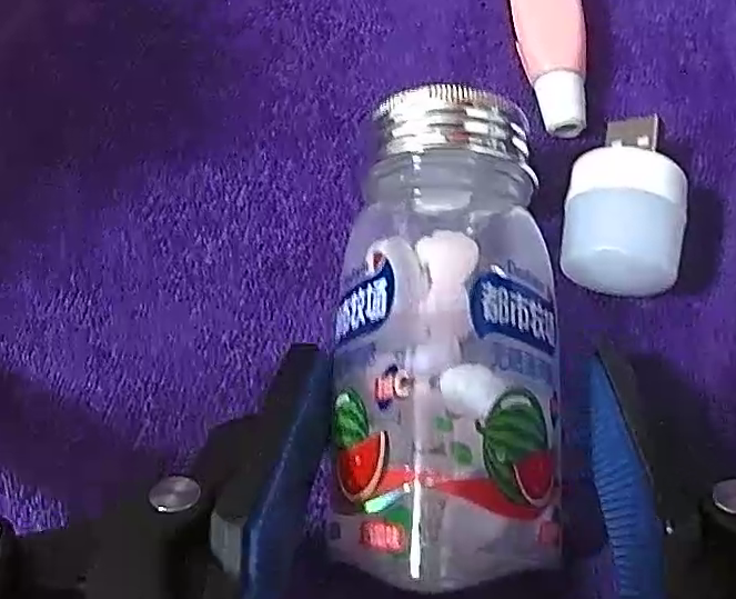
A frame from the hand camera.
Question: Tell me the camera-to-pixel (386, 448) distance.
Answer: ~9 cm

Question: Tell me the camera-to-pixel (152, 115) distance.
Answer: ~15 cm

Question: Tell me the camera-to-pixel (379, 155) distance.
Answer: ~12 cm

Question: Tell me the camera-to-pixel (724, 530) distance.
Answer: ~7 cm

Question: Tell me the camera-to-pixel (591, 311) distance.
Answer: ~13 cm

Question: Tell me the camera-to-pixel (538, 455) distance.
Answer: ~10 cm

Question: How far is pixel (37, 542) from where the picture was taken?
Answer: ~8 cm

